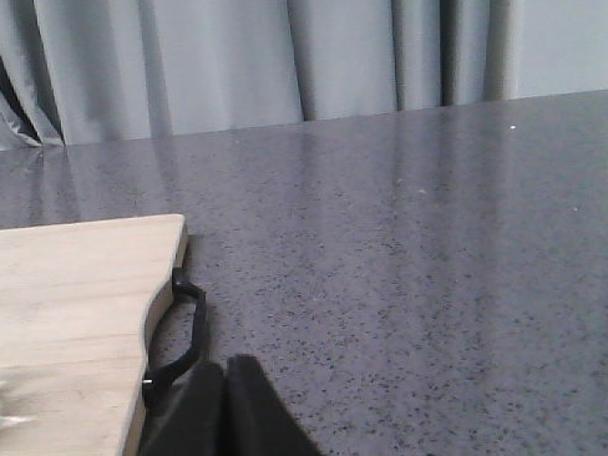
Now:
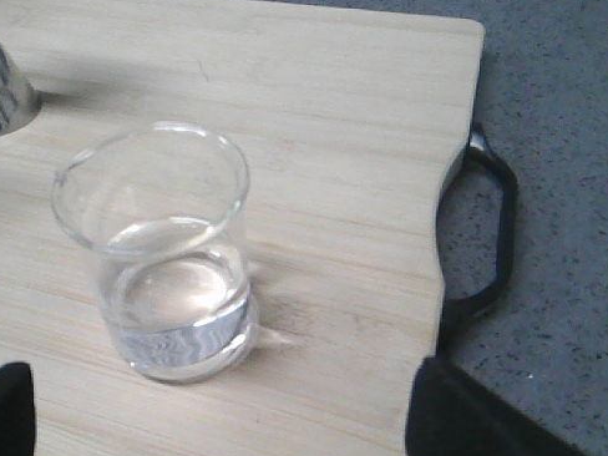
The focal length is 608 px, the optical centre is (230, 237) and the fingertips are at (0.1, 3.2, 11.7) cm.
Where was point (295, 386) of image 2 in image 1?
[28, 444]
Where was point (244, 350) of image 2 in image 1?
out of view
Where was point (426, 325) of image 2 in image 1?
[132, 382]
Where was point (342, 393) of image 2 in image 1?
[64, 438]
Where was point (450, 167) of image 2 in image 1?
[157, 295]
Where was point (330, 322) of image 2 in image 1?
[59, 399]
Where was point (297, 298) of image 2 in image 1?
[33, 392]
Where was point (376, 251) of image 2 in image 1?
[98, 351]
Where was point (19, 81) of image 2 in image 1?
out of view
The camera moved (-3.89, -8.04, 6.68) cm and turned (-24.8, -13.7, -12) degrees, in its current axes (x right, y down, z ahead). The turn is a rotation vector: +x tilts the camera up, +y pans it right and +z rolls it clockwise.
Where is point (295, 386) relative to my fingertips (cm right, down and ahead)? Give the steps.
Match in image 1: (28, 444)
Lens distortion: small
With the camera's turn undone = (28, 444) rotated by (24.8, 13.7, 12) degrees = (177, 143)
Shift in y = 143 - 386 = -243 px
Pixels from centre = 143 - 237 = -94 px
Depth = (focal length * move down - pixels from centre * move ahead) / shift = (608 * (-8.04) - (-94) * 6.68) / (-243) = (-4888.32 - (-627.92)) / (-243) = -4260.4 / (-243) = 17.5 cm
Right of the camera = (x - centre x) * depth / focal length = (295 - 230) * 17.5 / 608 = 1.9 cm
Down from the camera = (y - centre y) * depth / focal length = (386 - 237) * 17.5 / 608 = 4.3 cm
From the fingertips = (right, down, depth) - fingertips = (1.9, 4.3, 17.5) - (0.1, 3.2, 11.7) = (1.8, 1.1, 5.8) cm
Between the fingers? no
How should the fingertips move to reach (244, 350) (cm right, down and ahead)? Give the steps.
Match in image 1: out of view, so can't triangulate
Estimated depth ~ 18.4 cm
Right of the camera = (x - centre x) * depth / focal length = (244 - 230) * 18.4 / 608 = 0.4 cm
Down from the camera = (y - centre y) * depth / focal length = (350 - 237) * 18.4 / 608 = 3.4 cm
From the fingertips = (right, down, depth) - fingertips = (0.4, 3.4, 18.4) - (0.1, 3.2, 11.7) = (0.3, 0.2, 6.7) cm
Between the fingers? no
